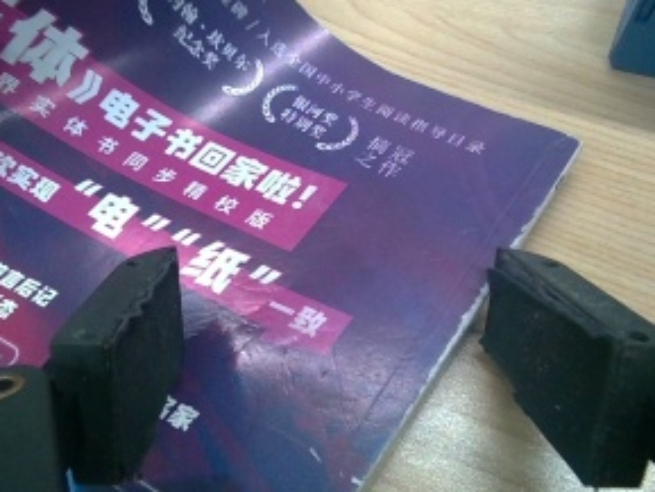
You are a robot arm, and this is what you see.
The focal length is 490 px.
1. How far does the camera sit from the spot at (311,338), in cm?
9.9
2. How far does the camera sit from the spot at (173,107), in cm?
13.1
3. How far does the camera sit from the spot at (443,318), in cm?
10.0
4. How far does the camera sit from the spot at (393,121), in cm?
13.1
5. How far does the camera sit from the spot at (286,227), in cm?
11.4
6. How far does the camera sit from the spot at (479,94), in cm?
14.8
